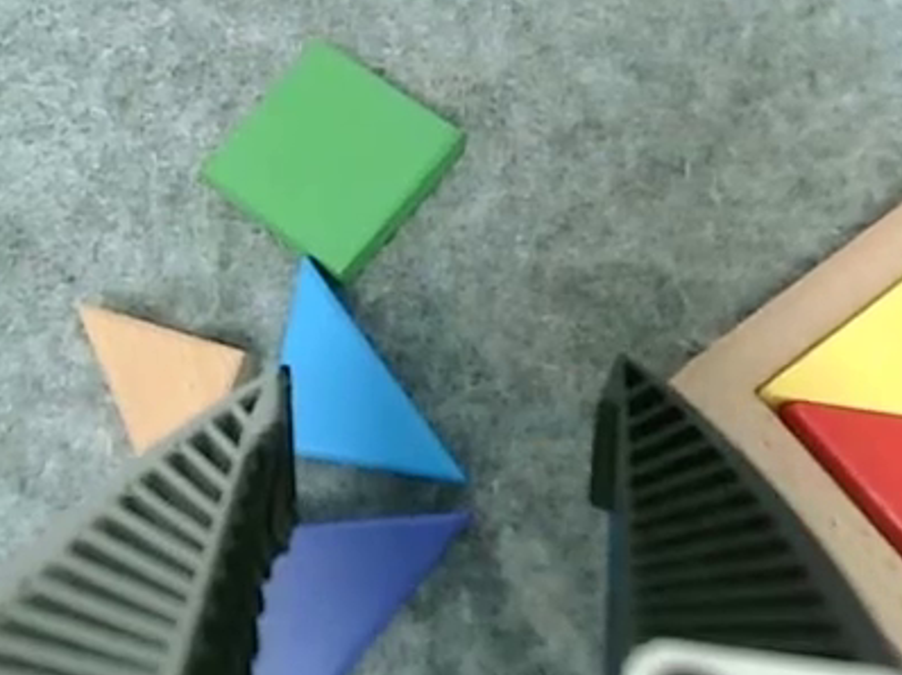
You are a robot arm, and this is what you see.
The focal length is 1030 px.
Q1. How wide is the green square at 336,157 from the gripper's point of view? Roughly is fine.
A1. Maybe 3 cm.

